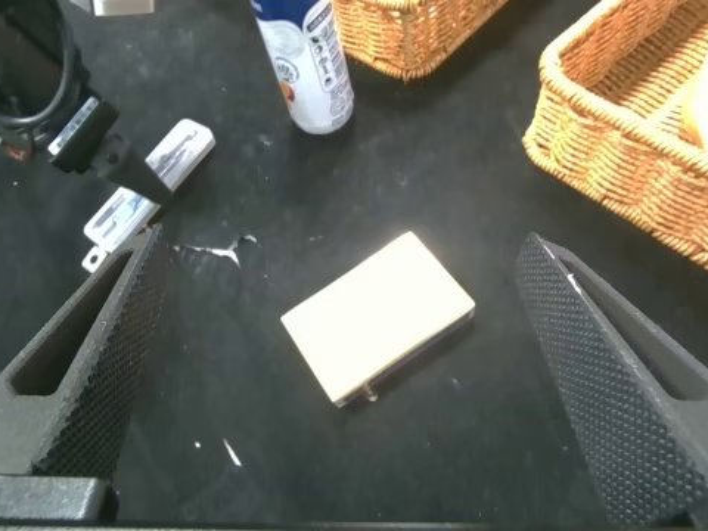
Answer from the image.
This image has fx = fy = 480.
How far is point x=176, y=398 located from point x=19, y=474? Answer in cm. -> Approximately 24.8 cm.
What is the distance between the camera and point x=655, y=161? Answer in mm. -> That's 258 mm.
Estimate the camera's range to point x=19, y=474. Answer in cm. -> Depth: 6.3 cm.
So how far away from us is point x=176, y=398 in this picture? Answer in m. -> About 0.296 m from the camera.
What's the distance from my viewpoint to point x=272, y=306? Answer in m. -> Roughly 0.314 m.
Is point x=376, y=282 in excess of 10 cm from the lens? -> Yes
